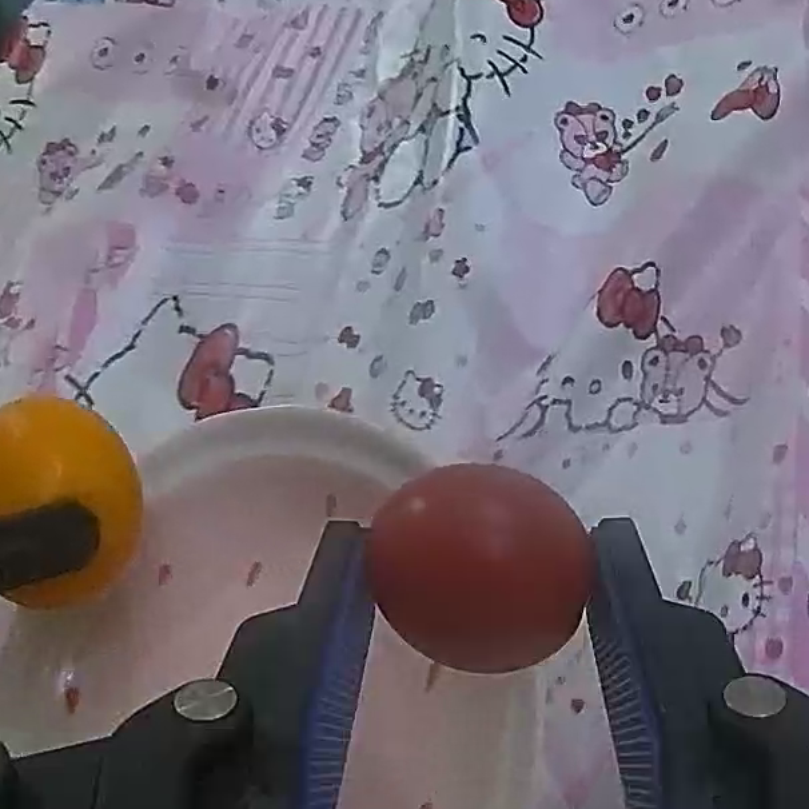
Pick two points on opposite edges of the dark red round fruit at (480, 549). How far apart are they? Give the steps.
True size ≈ 3.1 cm
Endpoints: (480, 463), (480, 672)
Size in pixels = 672 − 463 = 209 px
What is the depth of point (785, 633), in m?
0.173
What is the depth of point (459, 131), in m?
0.295
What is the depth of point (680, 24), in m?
0.319
